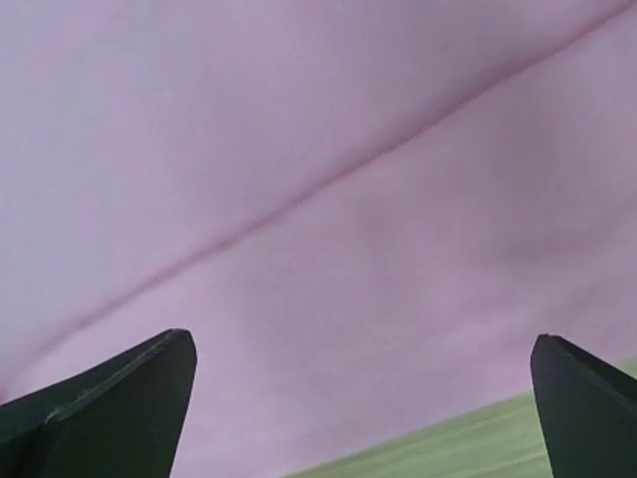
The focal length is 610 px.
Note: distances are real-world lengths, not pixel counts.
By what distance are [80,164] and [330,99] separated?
0.14 metres

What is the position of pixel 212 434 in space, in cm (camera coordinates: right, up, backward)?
(-5.5, -10.1, -31.2)

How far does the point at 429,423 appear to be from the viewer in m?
0.26

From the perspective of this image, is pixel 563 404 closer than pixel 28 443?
No

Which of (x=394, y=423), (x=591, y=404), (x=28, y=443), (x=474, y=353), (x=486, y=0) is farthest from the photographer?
(x=394, y=423)

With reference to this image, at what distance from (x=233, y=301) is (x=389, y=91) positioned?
0.12 meters

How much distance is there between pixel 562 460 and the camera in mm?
120

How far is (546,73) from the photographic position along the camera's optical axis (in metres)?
0.21

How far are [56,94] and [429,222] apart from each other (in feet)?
0.63

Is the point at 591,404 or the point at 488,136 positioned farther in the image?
the point at 488,136

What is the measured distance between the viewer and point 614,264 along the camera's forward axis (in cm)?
20.9

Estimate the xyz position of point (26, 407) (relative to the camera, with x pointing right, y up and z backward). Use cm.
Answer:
(-4.5, -2.6, -9.6)

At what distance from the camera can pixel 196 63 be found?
0.876 feet

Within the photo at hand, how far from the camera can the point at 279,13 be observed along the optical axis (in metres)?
0.24

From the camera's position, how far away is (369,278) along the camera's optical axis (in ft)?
0.83

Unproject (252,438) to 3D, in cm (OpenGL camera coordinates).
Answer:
(-3.3, -10.1, -30.2)

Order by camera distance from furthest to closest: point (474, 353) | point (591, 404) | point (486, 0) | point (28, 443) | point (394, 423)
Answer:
point (394, 423) → point (474, 353) → point (486, 0) → point (591, 404) → point (28, 443)

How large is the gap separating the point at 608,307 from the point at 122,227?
224 millimetres

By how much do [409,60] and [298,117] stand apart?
5.2 centimetres

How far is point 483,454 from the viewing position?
25.0 centimetres

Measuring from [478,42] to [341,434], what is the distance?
0.18 metres

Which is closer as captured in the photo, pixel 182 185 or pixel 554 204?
pixel 554 204

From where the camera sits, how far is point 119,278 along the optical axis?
0.31 meters
